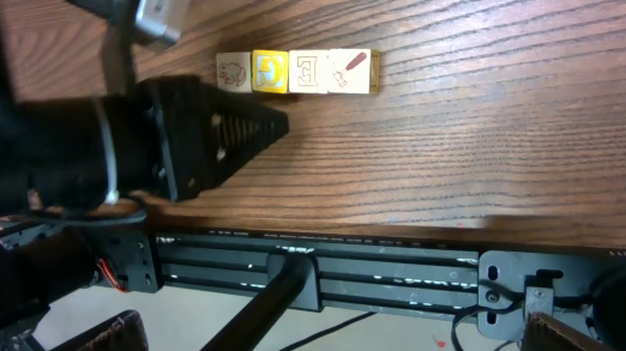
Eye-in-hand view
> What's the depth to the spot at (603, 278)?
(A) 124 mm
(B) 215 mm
(B) 215 mm
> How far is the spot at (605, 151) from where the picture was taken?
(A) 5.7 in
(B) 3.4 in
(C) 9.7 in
(C) 9.7 in
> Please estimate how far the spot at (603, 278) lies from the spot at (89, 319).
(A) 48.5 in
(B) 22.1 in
(B) 22.1 in
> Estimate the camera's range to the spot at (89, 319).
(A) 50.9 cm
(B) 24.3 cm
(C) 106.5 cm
(A) 50.9 cm
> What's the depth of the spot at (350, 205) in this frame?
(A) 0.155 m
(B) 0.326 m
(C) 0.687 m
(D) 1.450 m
(B) 0.326 m
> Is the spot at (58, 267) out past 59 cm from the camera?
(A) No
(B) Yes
(A) No
